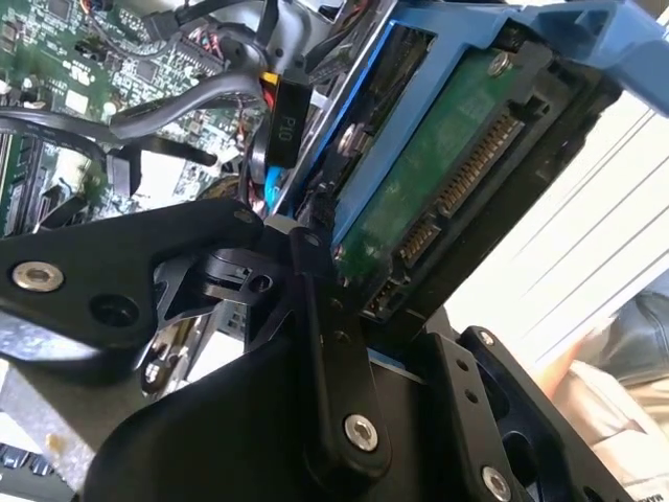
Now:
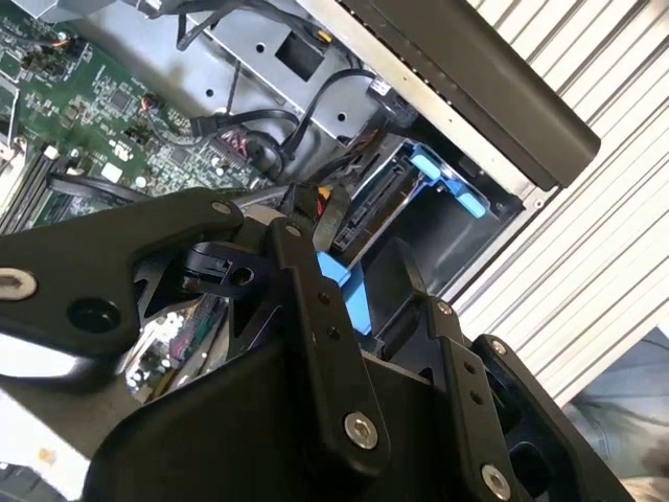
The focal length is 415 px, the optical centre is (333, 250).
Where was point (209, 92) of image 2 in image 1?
out of view
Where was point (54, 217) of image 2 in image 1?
[30, 162]
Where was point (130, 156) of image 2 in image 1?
[91, 78]
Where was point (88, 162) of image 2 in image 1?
[47, 93]
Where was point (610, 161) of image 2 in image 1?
out of view
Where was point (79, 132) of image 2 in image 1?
[26, 56]
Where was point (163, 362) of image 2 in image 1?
hidden
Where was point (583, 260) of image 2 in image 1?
[651, 137]
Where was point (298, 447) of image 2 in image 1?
on the gripper
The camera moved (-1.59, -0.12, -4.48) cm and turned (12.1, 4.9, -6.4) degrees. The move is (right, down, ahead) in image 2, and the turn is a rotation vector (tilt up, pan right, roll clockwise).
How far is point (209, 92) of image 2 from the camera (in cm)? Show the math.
Match in image 1: out of view, so can't triangulate
Estimated depth: about 33.1 cm
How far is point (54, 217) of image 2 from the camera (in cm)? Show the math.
Match in image 1: (30, 162)
Lens distortion: small
Without the rotation = (30, 162) rotated by (-12.1, -4.9, 6.4) degrees = (-10, 212)
Disparity in x = -10 - 54 = -64 px
Pixels from centre = -10 - 333 = -343 px
Depth = (focal length * move right - pixels from centre * move ahead) / disparity = (415 * (-1.59) - (-343) * (-4.48)) / (-64) = (-659.85 - 1536.64) / (-64) = -2196.49 / (-64) = 34.3 cm
